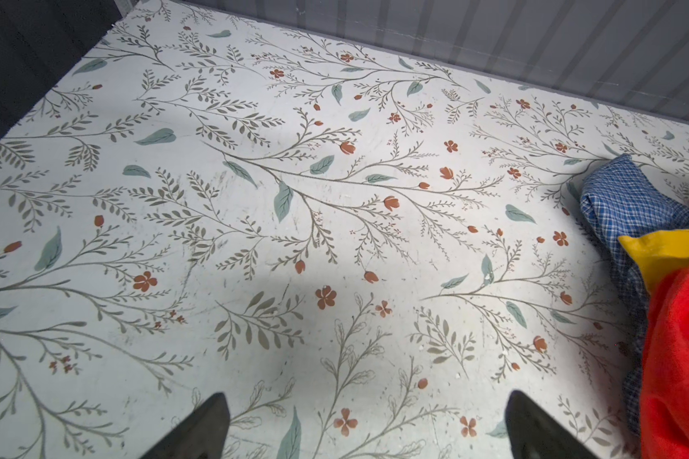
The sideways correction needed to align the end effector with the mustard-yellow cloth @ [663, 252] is 24 cm right.
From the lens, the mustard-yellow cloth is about 22 cm away.
